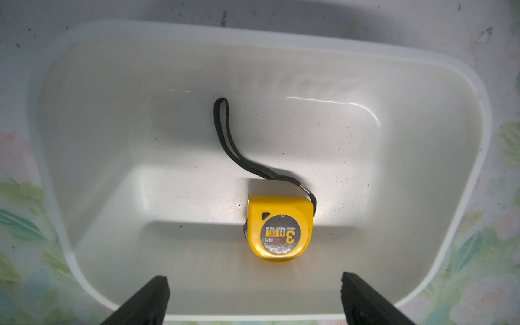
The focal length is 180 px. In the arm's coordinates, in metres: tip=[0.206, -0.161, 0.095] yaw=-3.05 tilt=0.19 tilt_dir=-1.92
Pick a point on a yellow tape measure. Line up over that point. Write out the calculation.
Yellow tape measure: at (280, 227)
Where the gripper would land: (248, 215)
Gap right in the image ≈ 0.027 m
Gap up in the image ≈ -0.012 m
Image right, in the arm's axes = (cos(yaw), sin(yaw)) = (cos(-3.05), sin(-3.05)) = (-0.996, -0.091)
Image up, in the arm's axes = (-sin(yaw), cos(yaw)) = (0.091, -0.996)
Move = gap right * image right + gap up * image up = 0.027 * (-0.996, -0.091) + (-0.012) * (0.091, -0.996) = (-0.028, 0.009) m
Target = tip + move = (0.206, -0.161) + (-0.028, 0.009) = (0.178, -0.152) m
Length of the move = sqrt((-0.028)^2 + 0.009^2) = 0.029 m
Already lined up (within 0.02 m)? 0.029 >= 0.02, so no
